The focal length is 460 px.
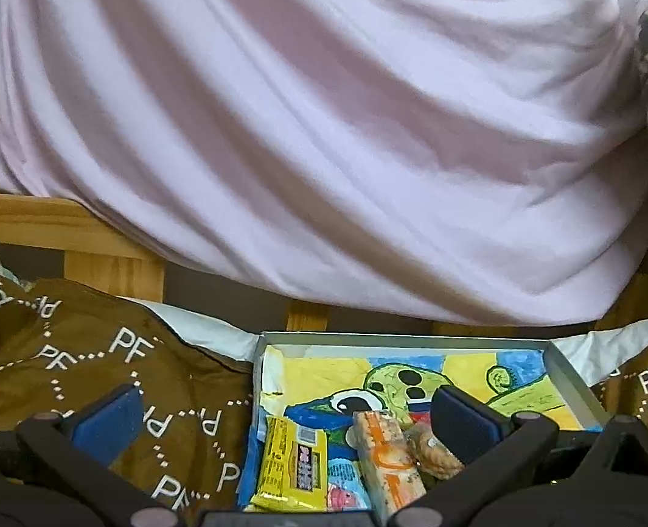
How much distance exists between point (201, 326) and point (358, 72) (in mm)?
315

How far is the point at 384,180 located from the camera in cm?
48.2

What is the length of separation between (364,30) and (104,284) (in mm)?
397

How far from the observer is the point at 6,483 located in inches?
2.17

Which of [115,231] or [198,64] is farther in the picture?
[115,231]

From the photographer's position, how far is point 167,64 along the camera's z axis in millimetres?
393

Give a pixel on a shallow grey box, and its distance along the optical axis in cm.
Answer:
[573,374], 45.0 cm

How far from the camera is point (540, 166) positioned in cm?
52.7

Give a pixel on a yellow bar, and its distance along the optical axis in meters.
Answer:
(291, 466), 0.313 meters

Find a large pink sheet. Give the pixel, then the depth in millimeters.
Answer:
(260, 88), 417 millimeters

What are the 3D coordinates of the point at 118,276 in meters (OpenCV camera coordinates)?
(-0.224, 0.014, 0.459)

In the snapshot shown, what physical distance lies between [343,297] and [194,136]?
0.749 feet

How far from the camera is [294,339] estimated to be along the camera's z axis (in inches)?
18.46

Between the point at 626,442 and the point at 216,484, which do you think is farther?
the point at 216,484

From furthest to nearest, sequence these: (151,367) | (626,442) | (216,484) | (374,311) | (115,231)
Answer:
(374,311) > (115,231) > (151,367) > (216,484) > (626,442)

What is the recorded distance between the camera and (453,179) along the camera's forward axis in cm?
52.1

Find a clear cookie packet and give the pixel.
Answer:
(430, 451)

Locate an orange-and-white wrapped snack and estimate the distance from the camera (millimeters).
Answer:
(389, 457), 329 millimeters

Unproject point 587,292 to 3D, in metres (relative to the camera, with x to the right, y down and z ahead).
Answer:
(0.369, 0.036, 0.551)

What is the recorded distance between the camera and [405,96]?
1.501ft

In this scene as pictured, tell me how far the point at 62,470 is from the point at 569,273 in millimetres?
608

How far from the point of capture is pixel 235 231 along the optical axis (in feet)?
1.457
